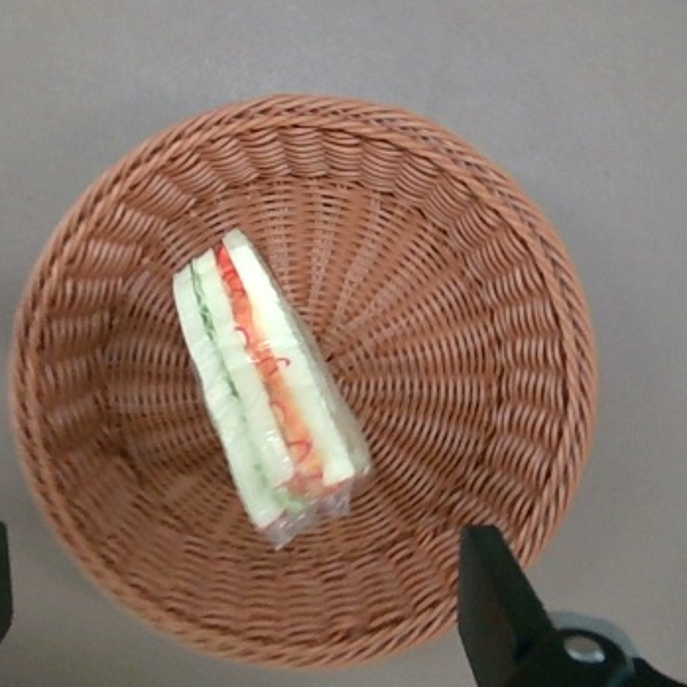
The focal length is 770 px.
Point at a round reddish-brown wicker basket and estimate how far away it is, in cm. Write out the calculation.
Location: (430, 276)
Edges: (80, 563), (522, 195)
Apparent size = √((522 − 80)² + (563 − 195)²) = 575 px
True size ≈ 28.9 cm
Distance from the camera = focal length × true size ÷ apparent size = 770 × 28.9 ÷ 575 = 38.7 cm
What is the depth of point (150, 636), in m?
0.453
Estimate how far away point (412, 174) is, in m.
0.388
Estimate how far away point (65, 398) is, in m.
0.401
